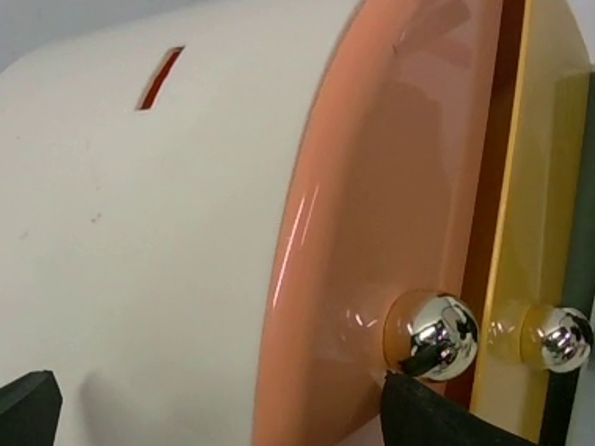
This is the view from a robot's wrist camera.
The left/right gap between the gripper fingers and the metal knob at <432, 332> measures 5.1 cm to the right.
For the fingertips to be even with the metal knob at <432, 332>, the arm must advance 0.5 cm.
